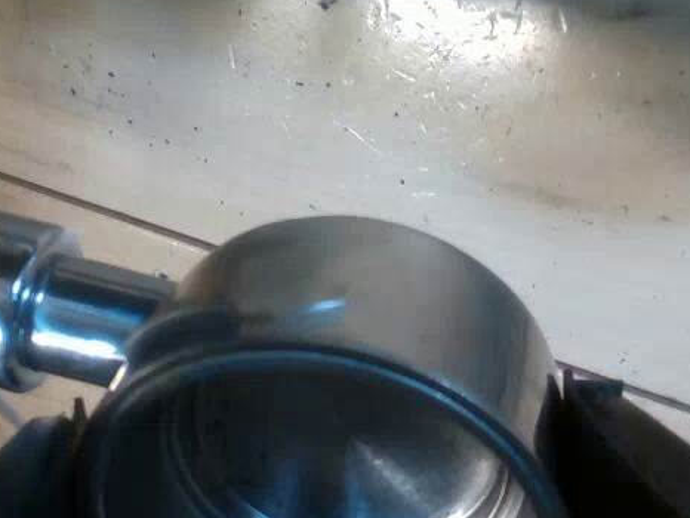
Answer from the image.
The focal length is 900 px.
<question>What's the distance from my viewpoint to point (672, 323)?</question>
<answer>226 millimeters</answer>
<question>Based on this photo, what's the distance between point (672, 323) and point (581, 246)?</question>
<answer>29 millimeters</answer>
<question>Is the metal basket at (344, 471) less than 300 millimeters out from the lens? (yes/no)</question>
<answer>yes</answer>
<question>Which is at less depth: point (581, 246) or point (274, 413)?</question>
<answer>point (274, 413)</answer>
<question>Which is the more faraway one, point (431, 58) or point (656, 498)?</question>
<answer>point (431, 58)</answer>
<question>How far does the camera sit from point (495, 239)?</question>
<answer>236 millimeters</answer>
